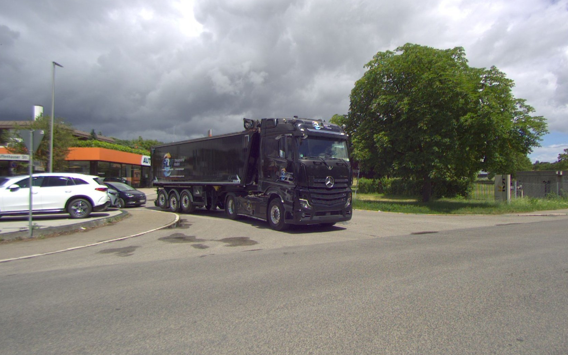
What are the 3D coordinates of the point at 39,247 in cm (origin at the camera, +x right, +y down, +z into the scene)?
(-568, 156, 791)

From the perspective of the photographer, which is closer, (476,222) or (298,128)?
(298,128)

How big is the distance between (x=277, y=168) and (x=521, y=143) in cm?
1617

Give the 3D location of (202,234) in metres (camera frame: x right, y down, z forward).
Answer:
(-2.41, 1.61, 9.97)

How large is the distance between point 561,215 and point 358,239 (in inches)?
501

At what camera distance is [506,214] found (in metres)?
16.0

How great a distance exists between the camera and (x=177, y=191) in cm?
1756

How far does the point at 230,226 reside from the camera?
1131cm

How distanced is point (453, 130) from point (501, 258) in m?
13.5

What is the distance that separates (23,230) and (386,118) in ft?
62.7

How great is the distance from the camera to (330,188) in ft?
36.7

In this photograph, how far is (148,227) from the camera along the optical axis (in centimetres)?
1129

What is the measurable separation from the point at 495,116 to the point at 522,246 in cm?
1068

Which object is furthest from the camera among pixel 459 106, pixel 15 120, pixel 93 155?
pixel 93 155

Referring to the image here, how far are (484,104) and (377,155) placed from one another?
6.08 meters

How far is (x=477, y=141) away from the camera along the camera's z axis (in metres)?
18.1

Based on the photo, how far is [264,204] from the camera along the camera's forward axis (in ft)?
38.6

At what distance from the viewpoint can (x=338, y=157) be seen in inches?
443

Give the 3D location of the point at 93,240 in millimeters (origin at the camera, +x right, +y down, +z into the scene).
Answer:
(-4923, 1570, 8770)

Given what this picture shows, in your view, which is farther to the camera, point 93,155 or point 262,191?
point 93,155

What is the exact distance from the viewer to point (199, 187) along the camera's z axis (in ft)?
52.5

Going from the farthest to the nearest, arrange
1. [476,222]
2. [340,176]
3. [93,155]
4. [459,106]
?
[93,155] > [459,106] > [476,222] > [340,176]

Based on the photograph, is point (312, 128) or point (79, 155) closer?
point (312, 128)
